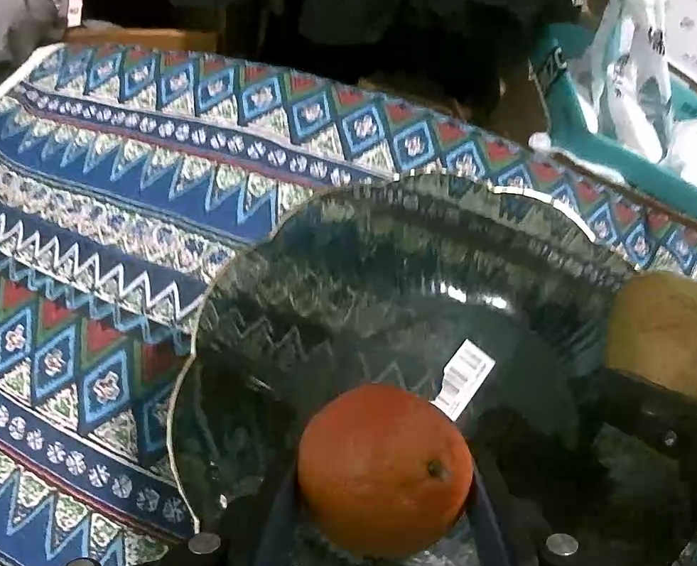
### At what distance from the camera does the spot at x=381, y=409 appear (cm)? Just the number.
10.1

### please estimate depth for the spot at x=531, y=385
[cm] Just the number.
21.3

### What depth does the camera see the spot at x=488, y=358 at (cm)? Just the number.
21.9

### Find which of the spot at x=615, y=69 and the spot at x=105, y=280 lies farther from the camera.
spot at x=615, y=69

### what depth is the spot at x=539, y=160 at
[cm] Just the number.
28.0

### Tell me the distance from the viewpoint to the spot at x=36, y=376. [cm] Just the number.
18.2

